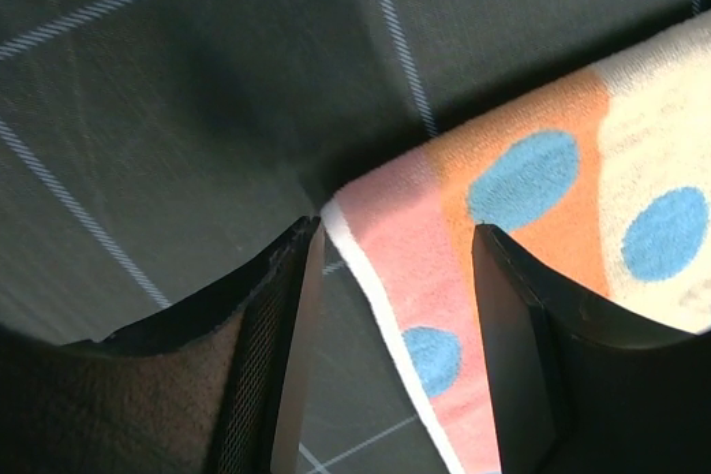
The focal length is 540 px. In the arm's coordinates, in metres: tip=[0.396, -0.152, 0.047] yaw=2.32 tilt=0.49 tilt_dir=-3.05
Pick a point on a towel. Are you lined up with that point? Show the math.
Towel: at (668, 174)
Going straight down, the gripper lands at: (377, 192)
Offset right in the image ~ 0.122 m
Offset up in the image ~ -0.018 m (measured in the arm's xy plane; from this camera angle, the point appears above the landing spot)
Image right, in the arm's axes = (cos(yaw), sin(yaw)) = (cos(2.32), sin(2.32)) = (-0.681, 0.732)
Image up, in the arm's axes = (-sin(yaw), cos(yaw)) = (-0.732, -0.681)
Move = offset right * image right + offset up * image up = 0.122 * (-0.681, 0.732) + (-0.018) * (-0.732, -0.681) = (-0.070, 0.102) m
Target = tip + move = (0.396, -0.152) + (-0.070, 0.102) = (0.326, -0.050) m
Distance to move = sqrt((-0.070)**2 + 0.102**2) = 0.124 m
Lined up (within 0.02 m)? 0.124 >= 0.02, so no
